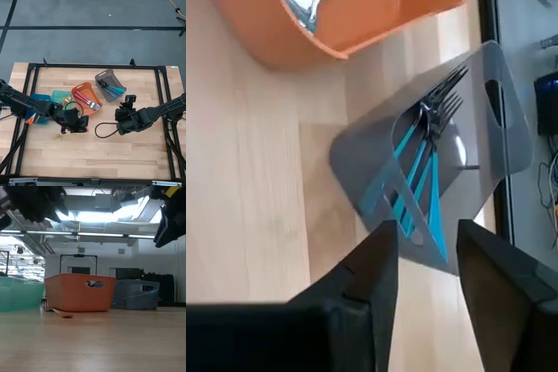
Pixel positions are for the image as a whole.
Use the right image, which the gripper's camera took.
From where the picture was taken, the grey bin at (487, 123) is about 37.3 centimetres away.
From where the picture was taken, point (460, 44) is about 41.6 centimetres away.
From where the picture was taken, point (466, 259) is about 9.8 centimetres away.
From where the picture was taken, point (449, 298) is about 37.3 centimetres away.
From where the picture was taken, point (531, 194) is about 247.4 centimetres away.
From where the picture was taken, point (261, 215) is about 23.8 centimetres away.
